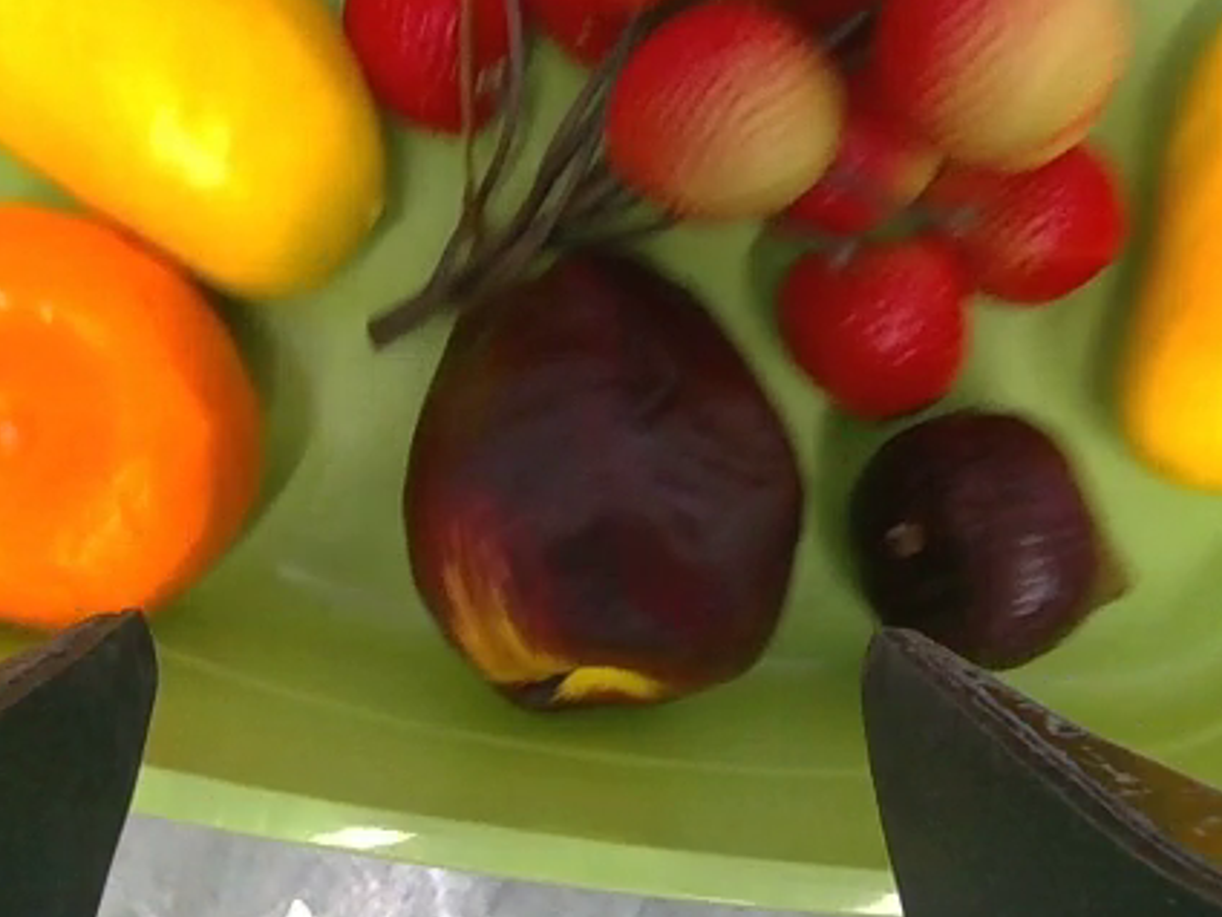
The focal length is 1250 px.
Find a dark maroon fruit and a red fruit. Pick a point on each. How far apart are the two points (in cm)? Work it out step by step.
Dark maroon fruit: at (987, 566), depth ≈ 23.2 cm
Red fruit: at (724, 93), depth ≈ 19.9 cm
Gap across the image ≈ 9.4 cm
Depth gap = 23.2 − 19.9 = 3.3 cm
Distance = √(gap across the image² + depth gap²) = √(9.4² + 3.3²) = 10.0 cm
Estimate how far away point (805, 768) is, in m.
0.238
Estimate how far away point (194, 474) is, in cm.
23.2
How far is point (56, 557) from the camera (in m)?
0.227
